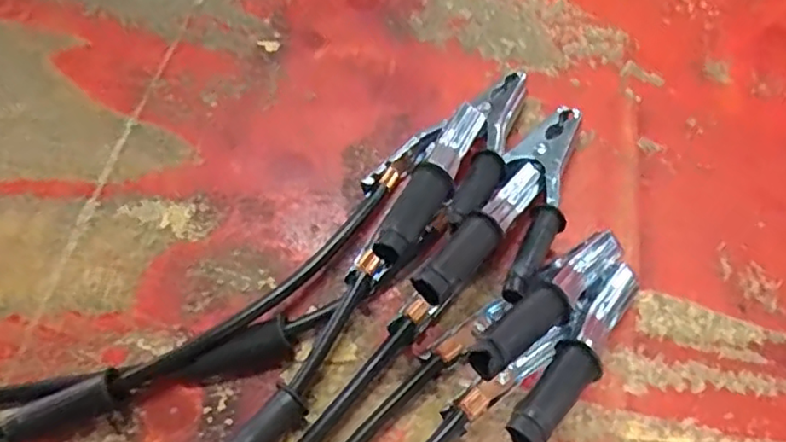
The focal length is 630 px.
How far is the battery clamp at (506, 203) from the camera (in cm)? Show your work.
Edges: (579, 110), (432, 305)
Real size ≈ 14.0 cm
Apparent size = √((579 − 432)² + (305 − 110)²) = 244 px
Depth = focal length × real size ÷ apparent size = 630 × 14.0 ÷ 244 = 36.1 cm
